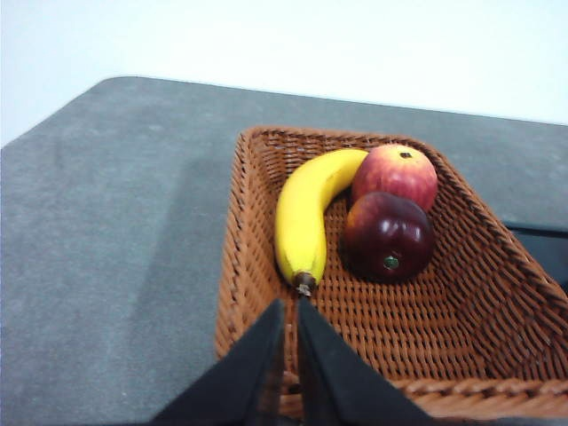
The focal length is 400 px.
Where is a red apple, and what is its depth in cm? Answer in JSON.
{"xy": [395, 169], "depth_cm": 32.2}
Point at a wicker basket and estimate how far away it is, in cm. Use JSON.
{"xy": [466, 336], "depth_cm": 26.4}
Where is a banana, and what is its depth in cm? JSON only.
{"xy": [311, 188], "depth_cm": 32.5}
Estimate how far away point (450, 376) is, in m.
0.238
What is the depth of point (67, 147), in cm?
44.2
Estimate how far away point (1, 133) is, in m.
0.728
